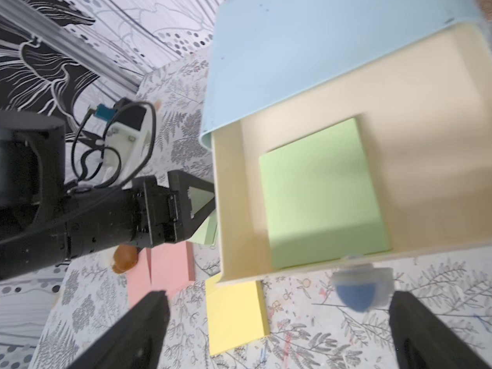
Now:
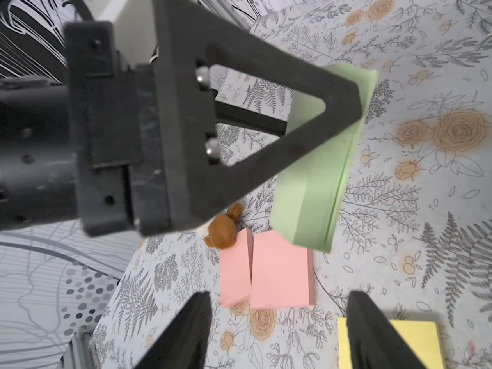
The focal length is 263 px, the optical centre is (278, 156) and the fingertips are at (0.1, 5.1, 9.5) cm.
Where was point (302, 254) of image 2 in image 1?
[182, 247]
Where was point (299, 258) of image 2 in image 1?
[181, 251]
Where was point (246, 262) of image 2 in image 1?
[147, 272]
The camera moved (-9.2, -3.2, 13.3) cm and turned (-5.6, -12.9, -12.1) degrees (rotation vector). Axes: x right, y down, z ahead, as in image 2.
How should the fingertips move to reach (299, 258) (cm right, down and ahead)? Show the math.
Same point in image 1: (181, 251)
Lens distortion: small
Without the rotation = (181, 251) rotated by (5.6, 12.9, 12.1) degrees = (232, 204)
Disparity in x = 232 - 299 = -67 px
Pixels from centre = 232 - 278 = -46 px
Depth = (focal length * move right - pixels from centre * move ahead) / disparity = (263 * (-9.2) - (-46) * 13.3) / (-67) = (-2419.6 - (-611.8)) / (-67) = -1807.8 / (-67) = 27.0 cm
Right of the camera: about 2.1 cm
Down from the camera: about 9.7 cm
From the fingertips = (right, down, depth) - fingertips = (2.1, 9.7, 27.0) - (0.1, 5.1, 9.5) = (2.0, 4.6, 17.5) cm
Between the fingers? no
